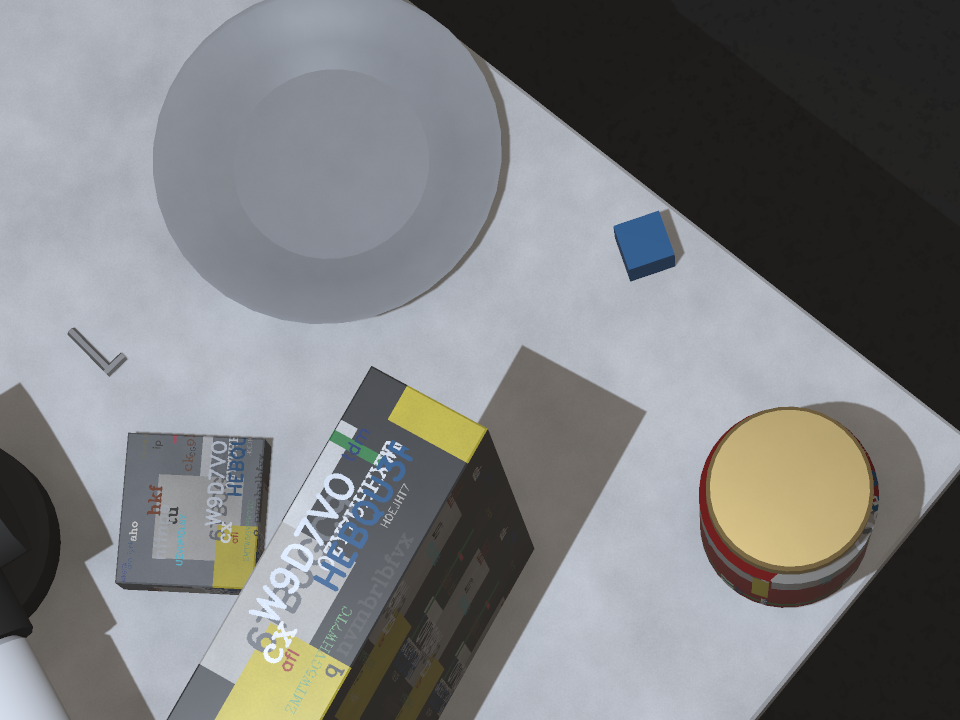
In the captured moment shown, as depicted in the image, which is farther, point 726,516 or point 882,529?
point 882,529

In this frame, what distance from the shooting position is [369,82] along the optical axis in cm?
158.9

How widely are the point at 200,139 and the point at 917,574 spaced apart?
96.0cm

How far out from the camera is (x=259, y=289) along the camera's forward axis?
61.20 inches

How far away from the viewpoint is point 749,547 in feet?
4.631

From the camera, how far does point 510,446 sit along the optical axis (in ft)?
5.065

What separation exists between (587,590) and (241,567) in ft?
0.584

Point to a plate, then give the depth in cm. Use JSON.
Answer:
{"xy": [327, 157], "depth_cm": 158.2}

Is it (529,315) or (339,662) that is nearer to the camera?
(339,662)

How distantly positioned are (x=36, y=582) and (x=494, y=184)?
0.314 metres

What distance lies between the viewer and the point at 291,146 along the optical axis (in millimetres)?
1585

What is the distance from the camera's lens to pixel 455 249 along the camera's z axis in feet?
5.075

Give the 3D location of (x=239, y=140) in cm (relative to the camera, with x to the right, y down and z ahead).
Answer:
(-12.9, -11.8, 158.8)

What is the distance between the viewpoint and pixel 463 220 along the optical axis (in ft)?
5.096

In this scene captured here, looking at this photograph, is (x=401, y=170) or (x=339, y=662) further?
(x=401, y=170)

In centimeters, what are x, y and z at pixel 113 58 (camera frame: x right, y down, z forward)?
(-19.9, -16.4, 160.8)

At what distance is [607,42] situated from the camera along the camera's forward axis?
8.094ft

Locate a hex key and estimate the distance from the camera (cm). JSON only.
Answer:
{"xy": [96, 354], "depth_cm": 156.7}

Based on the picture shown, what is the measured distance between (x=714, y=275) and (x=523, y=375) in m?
0.113
